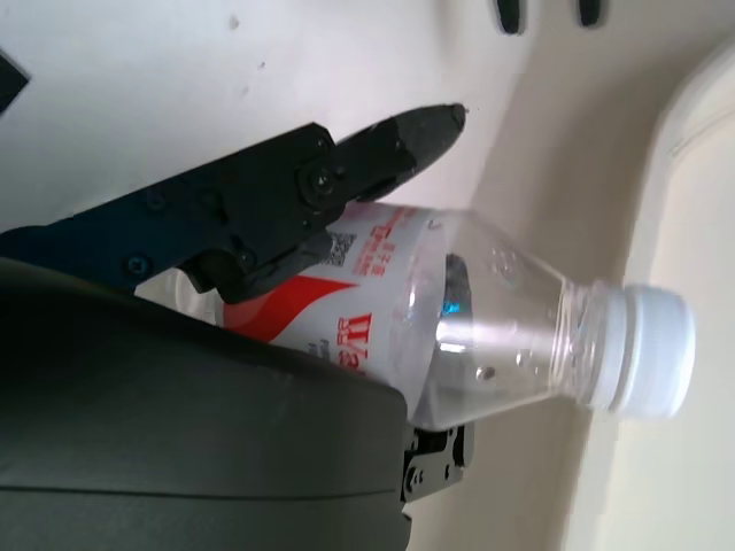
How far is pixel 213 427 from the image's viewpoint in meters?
0.060

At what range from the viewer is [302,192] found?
0.086 meters

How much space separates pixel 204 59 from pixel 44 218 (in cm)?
8.6

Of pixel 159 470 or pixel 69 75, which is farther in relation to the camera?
pixel 69 75

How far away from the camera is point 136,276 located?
0.235ft

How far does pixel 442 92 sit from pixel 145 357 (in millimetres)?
455

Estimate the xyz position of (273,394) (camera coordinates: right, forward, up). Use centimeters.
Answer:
(-1.5, 6.7, -1.7)

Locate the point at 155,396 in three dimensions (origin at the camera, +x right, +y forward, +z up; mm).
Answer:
(-27, 55, -15)

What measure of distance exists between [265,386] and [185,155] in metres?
0.149

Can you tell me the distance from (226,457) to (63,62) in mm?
134

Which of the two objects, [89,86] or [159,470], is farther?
[89,86]

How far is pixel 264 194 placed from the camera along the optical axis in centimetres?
8.3

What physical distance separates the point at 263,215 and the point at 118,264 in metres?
0.025

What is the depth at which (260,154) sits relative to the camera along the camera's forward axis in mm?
83

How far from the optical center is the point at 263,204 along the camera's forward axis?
83 mm

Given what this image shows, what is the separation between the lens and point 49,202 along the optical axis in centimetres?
14.1

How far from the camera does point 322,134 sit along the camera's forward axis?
0.089 m

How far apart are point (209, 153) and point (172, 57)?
0.136 ft

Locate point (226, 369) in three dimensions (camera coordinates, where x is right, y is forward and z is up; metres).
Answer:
(-0.021, 0.062, -0.013)

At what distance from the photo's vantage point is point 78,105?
0.140 m
